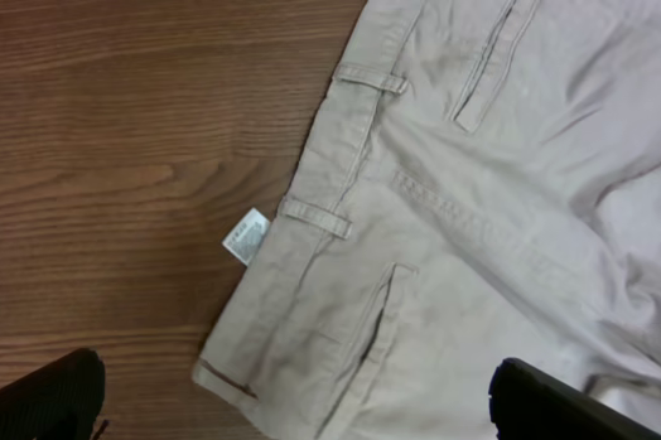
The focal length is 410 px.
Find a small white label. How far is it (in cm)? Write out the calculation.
Position in the image: (241, 241)
Edge pixels: (234, 253), (264, 218)
Size in pixels = √((264 - 234)² + (253 - 218)²) = 46 px
True size ≈ 3.5 cm
Depth = focal length · true size / size in pixels = 410 · 3.5 / 46 = 31.2 cm
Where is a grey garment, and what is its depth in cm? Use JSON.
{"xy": [485, 233], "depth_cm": 30.9}
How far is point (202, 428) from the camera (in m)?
0.311
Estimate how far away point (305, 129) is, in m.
0.313
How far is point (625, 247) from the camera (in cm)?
30.8
